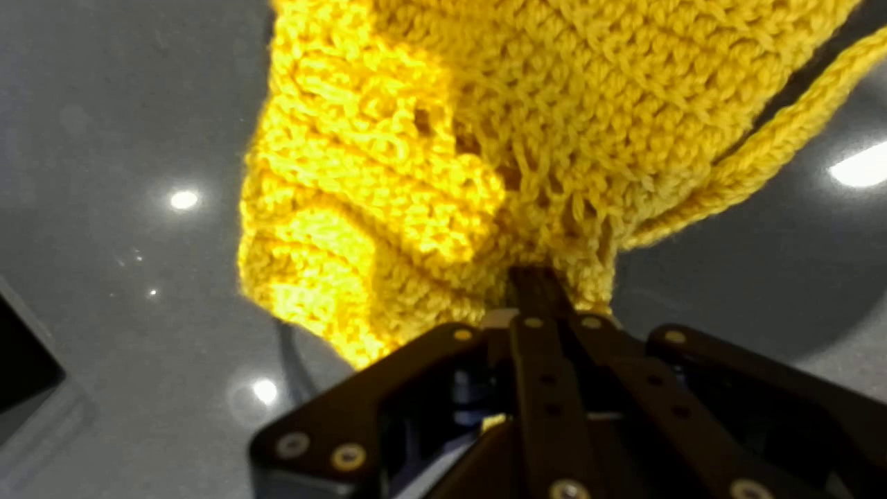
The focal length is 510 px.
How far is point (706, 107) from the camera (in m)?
0.14
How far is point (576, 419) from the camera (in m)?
0.09
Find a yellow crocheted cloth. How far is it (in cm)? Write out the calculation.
Location: (494, 134)
Opposite edges: (244, 183), (763, 183)
Apparent size = 763 - 244 = 519 px
Physical size ≈ 17.0 cm
Distance from the camera = focal length · physical size / apparent size = 510 · 17.0 / 519 = 16.7 cm
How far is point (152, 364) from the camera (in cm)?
24.9
